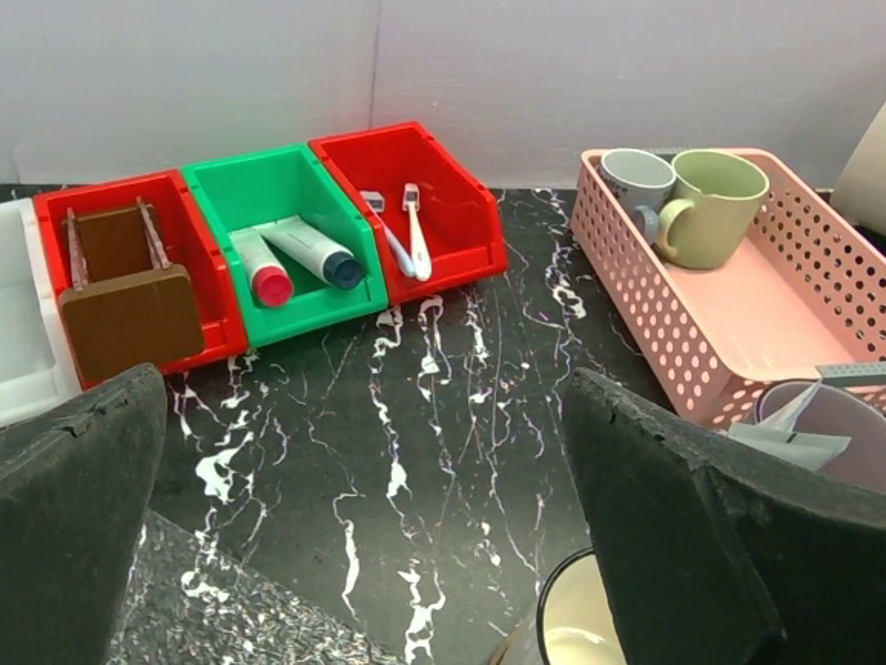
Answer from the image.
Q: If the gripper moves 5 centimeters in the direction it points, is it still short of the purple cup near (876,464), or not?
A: yes
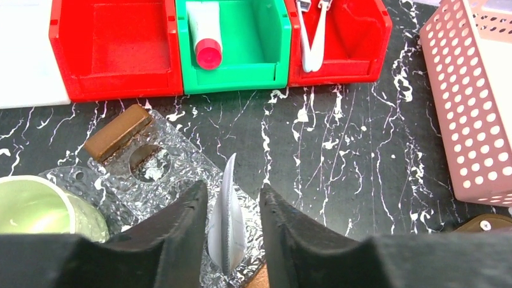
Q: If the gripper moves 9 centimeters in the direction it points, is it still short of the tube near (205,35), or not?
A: yes
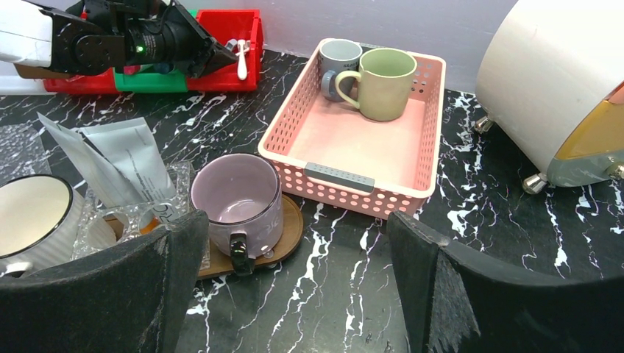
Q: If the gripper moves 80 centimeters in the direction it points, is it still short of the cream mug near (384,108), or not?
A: no
